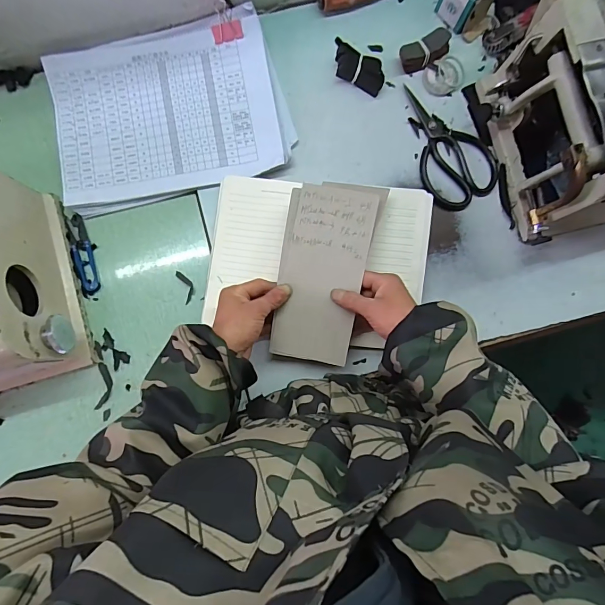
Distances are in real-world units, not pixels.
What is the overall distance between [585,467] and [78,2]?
2.367 feet

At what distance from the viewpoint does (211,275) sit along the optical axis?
516 millimetres

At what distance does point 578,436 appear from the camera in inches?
50.58

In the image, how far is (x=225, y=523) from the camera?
0.682 ft

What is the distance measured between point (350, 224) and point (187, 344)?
231 mm

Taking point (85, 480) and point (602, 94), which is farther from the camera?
point (602, 94)

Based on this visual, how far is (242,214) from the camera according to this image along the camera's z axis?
517mm

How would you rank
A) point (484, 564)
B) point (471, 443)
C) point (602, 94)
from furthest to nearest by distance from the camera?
point (602, 94) → point (471, 443) → point (484, 564)

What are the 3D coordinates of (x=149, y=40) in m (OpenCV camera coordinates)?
(-0.214, -0.366, 0.541)

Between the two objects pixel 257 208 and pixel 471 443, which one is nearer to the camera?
pixel 471 443

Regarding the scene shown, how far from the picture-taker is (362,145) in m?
0.55

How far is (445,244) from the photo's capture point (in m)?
0.54

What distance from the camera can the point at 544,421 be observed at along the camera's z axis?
13.05 inches

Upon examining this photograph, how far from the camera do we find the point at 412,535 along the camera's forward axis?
0.557ft

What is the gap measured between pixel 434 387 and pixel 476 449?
133 mm

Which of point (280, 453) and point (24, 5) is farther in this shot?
point (24, 5)

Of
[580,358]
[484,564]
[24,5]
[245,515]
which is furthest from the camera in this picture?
[580,358]

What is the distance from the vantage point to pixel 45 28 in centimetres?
49.7

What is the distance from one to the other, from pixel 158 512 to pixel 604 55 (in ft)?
1.94

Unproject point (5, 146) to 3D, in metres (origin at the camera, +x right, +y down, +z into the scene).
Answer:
(-0.408, -0.213, 0.533)

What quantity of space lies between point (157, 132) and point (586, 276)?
62.7cm

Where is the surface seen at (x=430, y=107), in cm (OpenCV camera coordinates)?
(18.3, -27.9, 55.5)

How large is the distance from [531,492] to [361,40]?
0.60 metres
